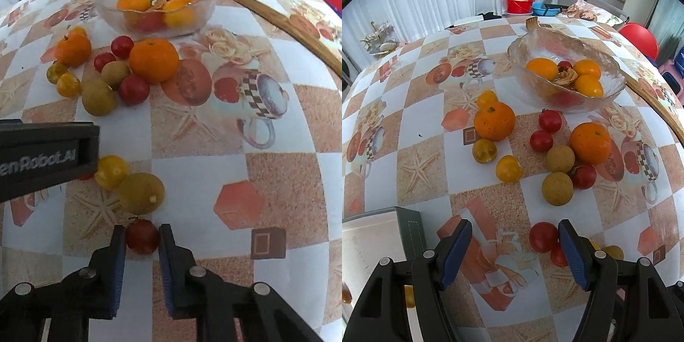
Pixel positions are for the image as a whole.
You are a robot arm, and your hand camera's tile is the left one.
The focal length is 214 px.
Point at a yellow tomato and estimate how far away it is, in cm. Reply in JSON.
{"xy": [112, 171], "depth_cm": 12.9}
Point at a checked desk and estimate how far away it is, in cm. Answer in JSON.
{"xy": [267, 184], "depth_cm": 12.4}
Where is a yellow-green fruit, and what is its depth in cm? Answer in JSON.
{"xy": [142, 193], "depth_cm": 12.0}
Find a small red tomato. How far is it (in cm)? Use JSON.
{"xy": [142, 237], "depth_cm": 11.7}
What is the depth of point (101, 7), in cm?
14.2
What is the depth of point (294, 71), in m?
0.142
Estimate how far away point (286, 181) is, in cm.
12.1
